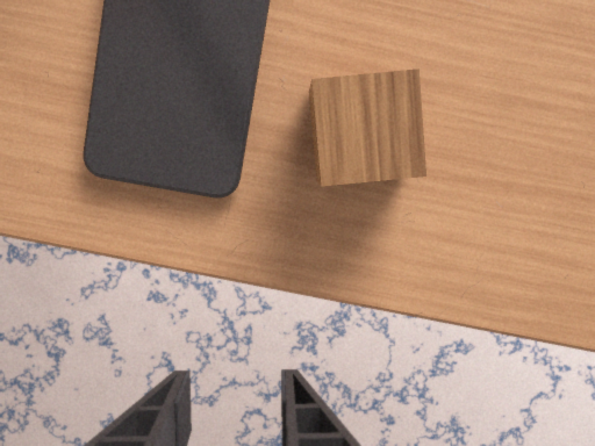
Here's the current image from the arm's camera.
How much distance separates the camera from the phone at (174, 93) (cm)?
About 27.9 centimetres.
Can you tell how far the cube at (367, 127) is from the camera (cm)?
About 24.5 centimetres.
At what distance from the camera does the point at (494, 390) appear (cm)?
About 118.6 centimetres.
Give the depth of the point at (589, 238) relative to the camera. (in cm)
About 29.7 centimetres.
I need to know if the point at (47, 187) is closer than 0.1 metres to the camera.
No.
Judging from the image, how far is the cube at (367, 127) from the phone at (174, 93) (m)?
About 0.098 metres.
